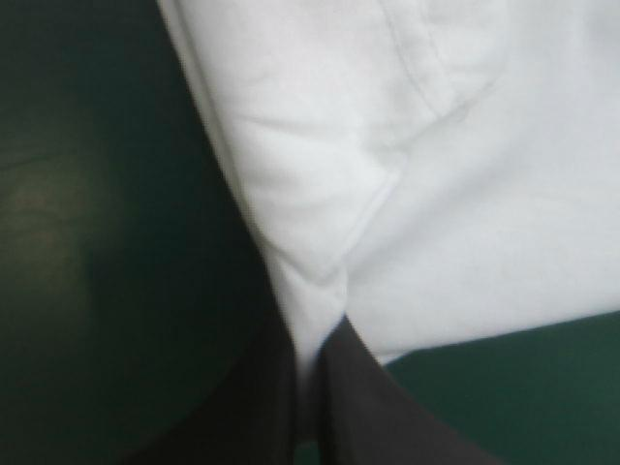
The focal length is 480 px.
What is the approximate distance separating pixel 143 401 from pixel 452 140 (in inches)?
4.38

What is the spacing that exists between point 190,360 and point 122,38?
0.284ft

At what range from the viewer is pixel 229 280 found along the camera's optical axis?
0.131 meters

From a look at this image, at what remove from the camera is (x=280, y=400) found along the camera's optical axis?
0.075 meters

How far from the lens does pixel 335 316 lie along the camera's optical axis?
4.16 inches

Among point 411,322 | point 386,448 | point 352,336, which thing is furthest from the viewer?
point 411,322

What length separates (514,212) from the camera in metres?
0.135

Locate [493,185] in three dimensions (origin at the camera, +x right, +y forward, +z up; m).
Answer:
(0.051, 0.132, 0.006)

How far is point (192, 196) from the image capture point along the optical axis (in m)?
0.125

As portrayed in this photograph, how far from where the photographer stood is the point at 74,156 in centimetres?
12.0

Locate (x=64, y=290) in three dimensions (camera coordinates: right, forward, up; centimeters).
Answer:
(-6.3, 12.7, -2.1)

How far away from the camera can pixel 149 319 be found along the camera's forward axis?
0.131 meters

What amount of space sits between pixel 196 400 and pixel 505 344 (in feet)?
0.304

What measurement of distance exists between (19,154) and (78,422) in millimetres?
75

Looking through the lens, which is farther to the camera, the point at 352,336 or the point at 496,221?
the point at 496,221

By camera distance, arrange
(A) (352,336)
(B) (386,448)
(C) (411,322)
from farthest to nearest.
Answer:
(C) (411,322), (A) (352,336), (B) (386,448)

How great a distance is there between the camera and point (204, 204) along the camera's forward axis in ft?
0.414

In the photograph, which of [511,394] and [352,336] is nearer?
[352,336]

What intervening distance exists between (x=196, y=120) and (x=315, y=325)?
5.9cm

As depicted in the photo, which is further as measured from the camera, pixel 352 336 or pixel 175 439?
pixel 352 336

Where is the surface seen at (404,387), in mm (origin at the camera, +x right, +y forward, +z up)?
(30, 145, -54)

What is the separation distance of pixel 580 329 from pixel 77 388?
148 mm

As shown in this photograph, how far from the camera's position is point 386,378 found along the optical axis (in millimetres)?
82
